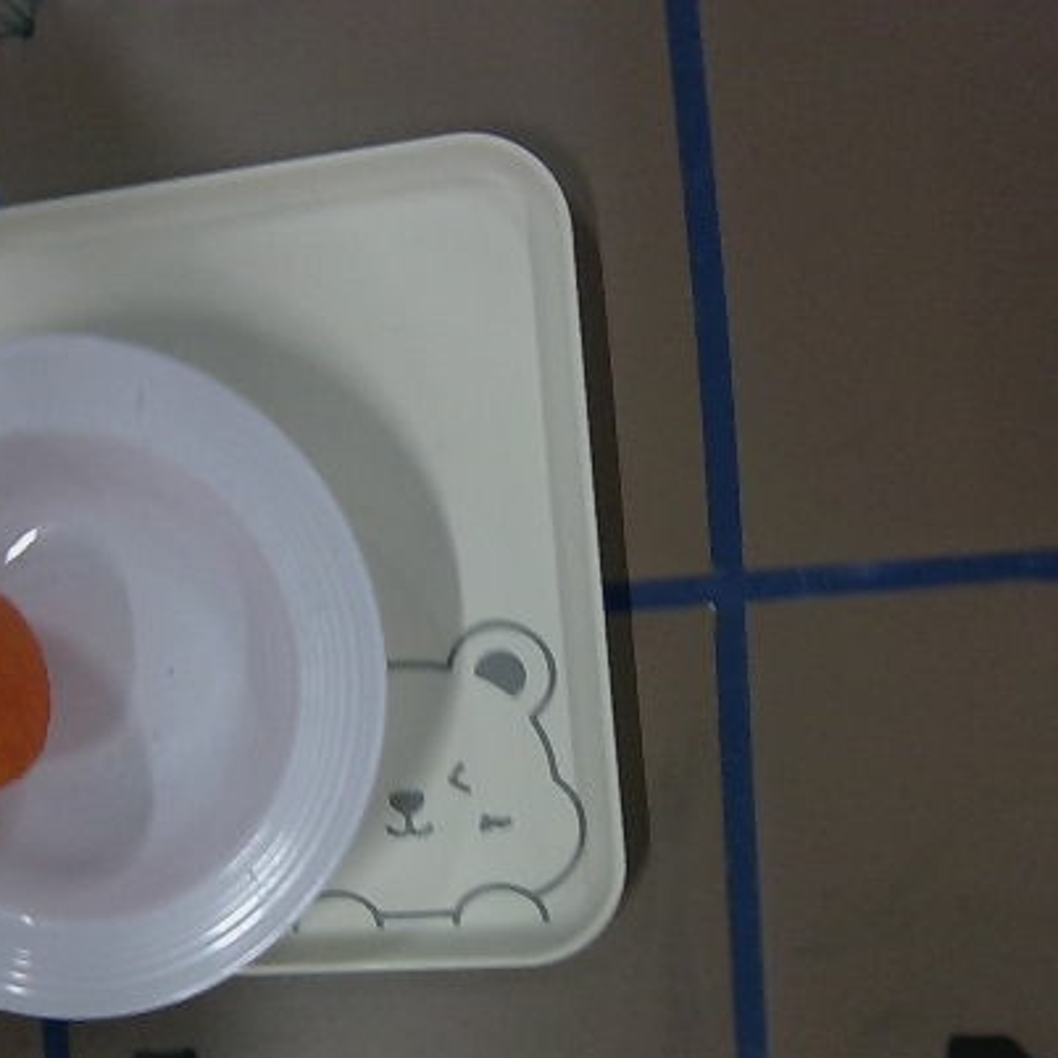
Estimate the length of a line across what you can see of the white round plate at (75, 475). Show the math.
Real span ≈ 22.5 cm
Edges: (68, 338), (68, 1017)
Span in the image = 1017 − 338 = 679 px
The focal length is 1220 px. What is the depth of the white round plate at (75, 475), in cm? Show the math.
Depth = focal length × real span / span in the image = 1220 × 22.5 / 679 = 40.4 cm
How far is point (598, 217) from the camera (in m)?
0.39
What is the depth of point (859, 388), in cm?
38.0
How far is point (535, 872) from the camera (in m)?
0.41
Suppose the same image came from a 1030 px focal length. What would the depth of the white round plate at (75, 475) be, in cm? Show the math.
Depth = focal length × real span / span in the image = 1030 × 22.5 / 679 = 34.1 cm
